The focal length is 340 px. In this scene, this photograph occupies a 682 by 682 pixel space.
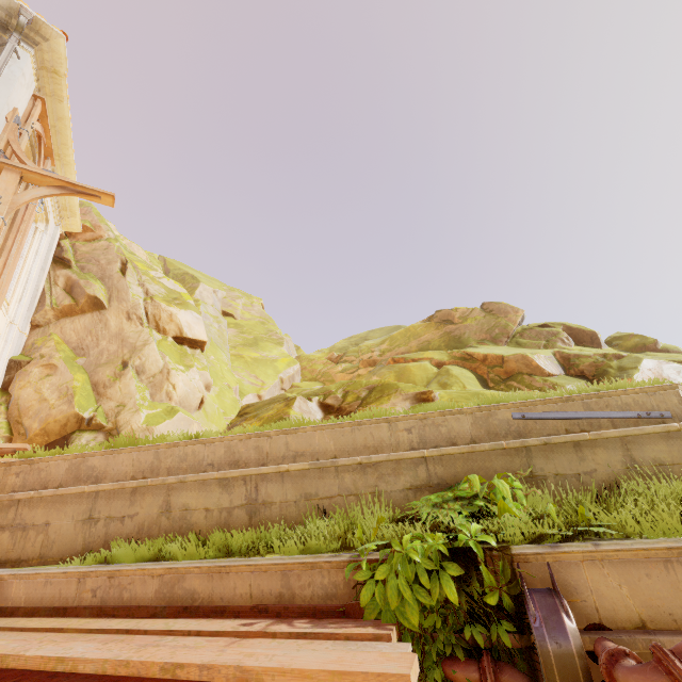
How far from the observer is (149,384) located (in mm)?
9562

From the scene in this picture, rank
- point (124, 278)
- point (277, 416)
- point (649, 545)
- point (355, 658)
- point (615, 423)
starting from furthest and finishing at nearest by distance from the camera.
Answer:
point (124, 278) → point (277, 416) → point (615, 423) → point (649, 545) → point (355, 658)

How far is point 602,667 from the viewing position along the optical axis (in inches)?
85.9

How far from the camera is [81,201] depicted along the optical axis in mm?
14039

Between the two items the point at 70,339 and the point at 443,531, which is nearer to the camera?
the point at 443,531

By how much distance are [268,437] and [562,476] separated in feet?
13.6

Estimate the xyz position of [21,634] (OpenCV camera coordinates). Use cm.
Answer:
(-330, 303, 352)

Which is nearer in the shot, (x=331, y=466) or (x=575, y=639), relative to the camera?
(x=575, y=639)

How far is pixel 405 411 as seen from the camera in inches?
222

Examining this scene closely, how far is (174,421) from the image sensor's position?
28.8 feet

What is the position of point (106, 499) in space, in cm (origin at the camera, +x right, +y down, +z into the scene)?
(-366, 247, 532)

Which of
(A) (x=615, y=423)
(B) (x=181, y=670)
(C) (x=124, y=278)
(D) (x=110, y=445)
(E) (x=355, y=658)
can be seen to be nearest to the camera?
(E) (x=355, y=658)

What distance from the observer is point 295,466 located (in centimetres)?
498

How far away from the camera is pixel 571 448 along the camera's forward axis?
15.1 ft

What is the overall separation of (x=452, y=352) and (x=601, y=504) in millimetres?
10115

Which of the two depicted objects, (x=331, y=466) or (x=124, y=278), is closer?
(x=331, y=466)

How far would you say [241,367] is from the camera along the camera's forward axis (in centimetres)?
1497

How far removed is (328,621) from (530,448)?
3355 millimetres

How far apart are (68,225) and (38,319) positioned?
12.3ft

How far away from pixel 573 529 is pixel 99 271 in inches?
537

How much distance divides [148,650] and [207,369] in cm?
913

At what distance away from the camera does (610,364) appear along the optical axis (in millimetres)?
11695

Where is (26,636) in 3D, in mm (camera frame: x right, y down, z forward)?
(-3180, 2986, 3443)
